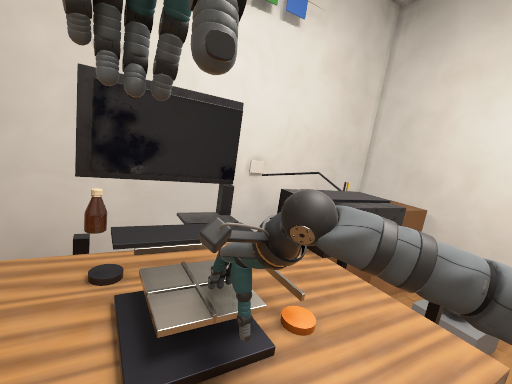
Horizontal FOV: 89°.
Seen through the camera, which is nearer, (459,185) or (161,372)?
(161,372)

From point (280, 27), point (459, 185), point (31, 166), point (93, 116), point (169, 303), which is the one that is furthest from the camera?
point (459, 185)

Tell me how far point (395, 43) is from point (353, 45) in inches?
22.12

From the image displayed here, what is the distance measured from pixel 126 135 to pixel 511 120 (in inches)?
97.48

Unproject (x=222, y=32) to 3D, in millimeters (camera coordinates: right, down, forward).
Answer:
(-10, -49, 81)

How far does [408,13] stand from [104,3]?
3238 mm

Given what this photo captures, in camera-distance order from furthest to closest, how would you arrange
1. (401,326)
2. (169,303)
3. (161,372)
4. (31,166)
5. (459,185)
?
(459,185), (31,166), (401,326), (169,303), (161,372)

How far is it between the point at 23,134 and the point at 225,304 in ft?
5.238

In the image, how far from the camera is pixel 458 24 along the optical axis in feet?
7.083

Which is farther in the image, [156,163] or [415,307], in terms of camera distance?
[415,307]

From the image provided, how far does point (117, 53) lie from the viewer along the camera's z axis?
0.169 meters

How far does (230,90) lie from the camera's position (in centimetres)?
190.7

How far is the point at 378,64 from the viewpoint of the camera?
8.578 ft

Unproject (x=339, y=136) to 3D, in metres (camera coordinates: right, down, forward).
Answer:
(0.817, -0.543, 2.571)

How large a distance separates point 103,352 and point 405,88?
296.2 centimetres

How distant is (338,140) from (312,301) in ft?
7.295

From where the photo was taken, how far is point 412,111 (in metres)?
2.452

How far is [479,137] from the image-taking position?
2.018 metres

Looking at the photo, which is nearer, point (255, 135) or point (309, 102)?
point (255, 135)

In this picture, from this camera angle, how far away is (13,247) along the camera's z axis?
147.9cm

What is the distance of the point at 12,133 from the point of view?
1368 millimetres

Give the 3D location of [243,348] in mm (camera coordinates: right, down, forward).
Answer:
(-20, 244, 410)

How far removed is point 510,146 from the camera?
186.6cm
